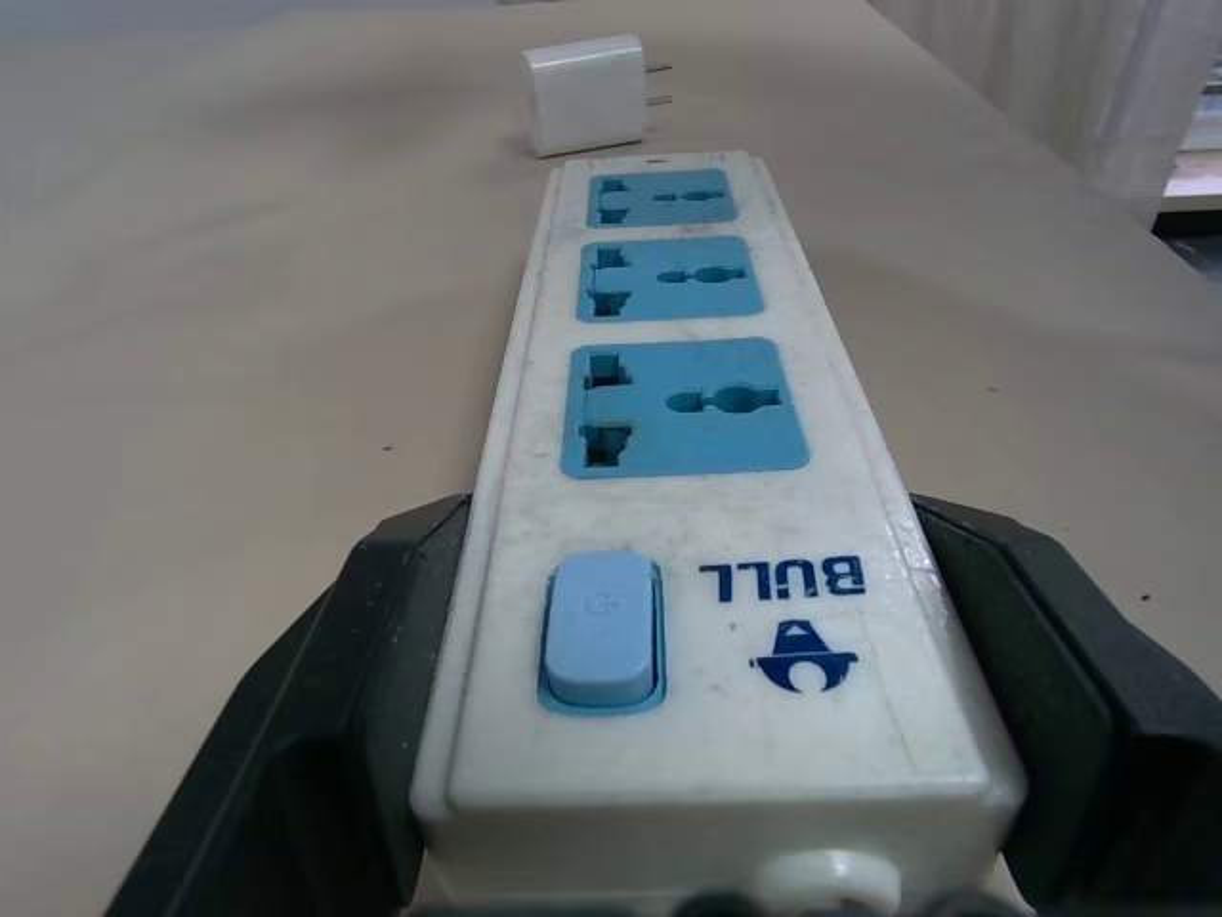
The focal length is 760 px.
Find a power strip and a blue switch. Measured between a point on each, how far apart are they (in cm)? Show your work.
Power strip: at (694, 520), depth ≈ 8.8 cm
Blue switch: at (604, 610), depth ≈ 7.4 cm
Gap in the image plane ≈ 1.3 cm
Depth gap = 8.8 - 7.4 = 1.4 cm
Total distance = √(gap in the image plane² + depth gap²) = √(1.3² + 1.4²) = 1.9 cm
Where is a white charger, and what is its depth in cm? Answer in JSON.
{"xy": [587, 85], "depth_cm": 26.1}
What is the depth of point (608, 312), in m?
0.137
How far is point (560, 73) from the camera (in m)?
0.257
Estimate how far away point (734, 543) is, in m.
0.084
